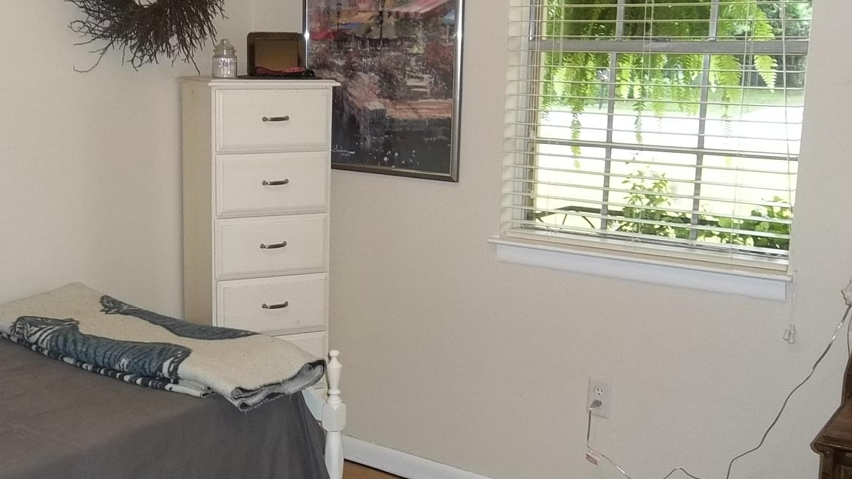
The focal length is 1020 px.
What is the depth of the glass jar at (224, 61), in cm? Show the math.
Endpoints: (224, 38), (224, 78)
Actual size: about 12.1 cm
Size in pixels = 78 - 38 = 40 px
Depth = focal length * actual size / size in pixels = 1020 * 12.1 / 40 = 308.6 cm
